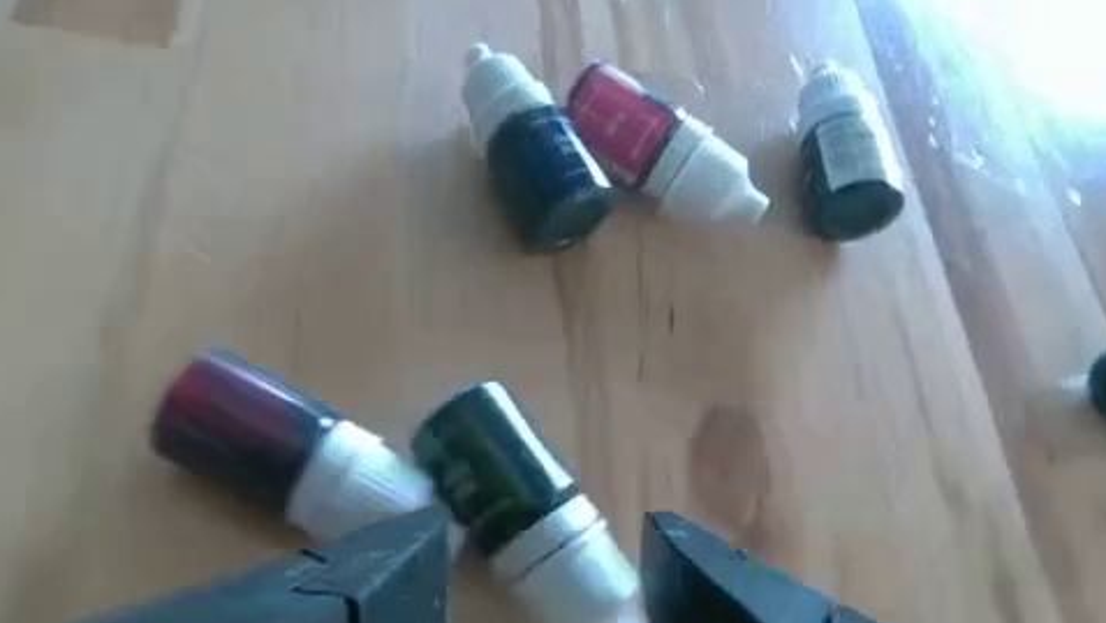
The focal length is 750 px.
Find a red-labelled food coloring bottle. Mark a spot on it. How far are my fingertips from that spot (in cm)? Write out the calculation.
Where the fingertips would meet: pixel (554, 540), depth: about 10.9 cm
Red-labelled food coloring bottle: pixel (667, 158), depth: about 15.6 cm
Ahead = object depth - fingertip depth = 15.6 - 10.9 = 4.7 cm
Right of the fingertips: about 2.8 cm
Down from the fingertips: about -7.1 cm
Distance = sqrt(ahead^2 + right^2 + down^2) = sqrt(4.7^2 + 2.8^2 + (-7.1)^2) = 9.0 cm
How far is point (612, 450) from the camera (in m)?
0.137
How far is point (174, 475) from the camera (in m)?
0.119
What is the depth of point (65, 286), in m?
0.129
